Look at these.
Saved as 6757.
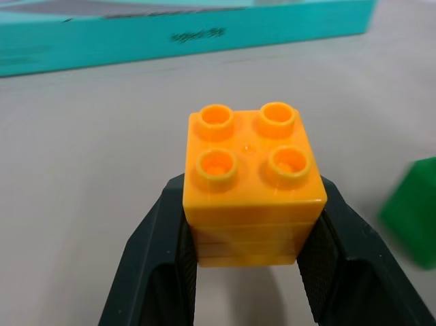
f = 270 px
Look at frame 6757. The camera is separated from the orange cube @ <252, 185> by 6.5 cm.
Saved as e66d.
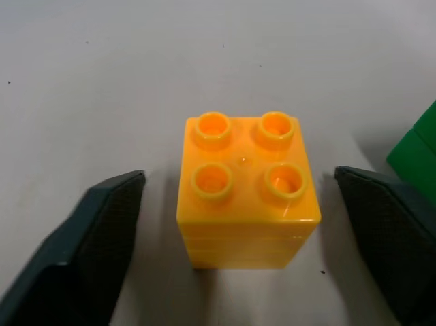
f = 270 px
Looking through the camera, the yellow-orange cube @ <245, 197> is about 6.5 cm away.
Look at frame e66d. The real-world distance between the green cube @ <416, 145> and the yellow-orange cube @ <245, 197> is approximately 6.8 cm.
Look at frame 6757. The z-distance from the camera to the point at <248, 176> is 6.7 cm.
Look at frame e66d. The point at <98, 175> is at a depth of 10.2 cm.
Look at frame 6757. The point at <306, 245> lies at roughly 7.6 cm from the camera.
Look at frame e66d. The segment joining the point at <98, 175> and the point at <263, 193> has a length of 6.8 cm.
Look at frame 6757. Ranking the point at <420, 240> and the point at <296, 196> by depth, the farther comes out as the point at <420, 240>.
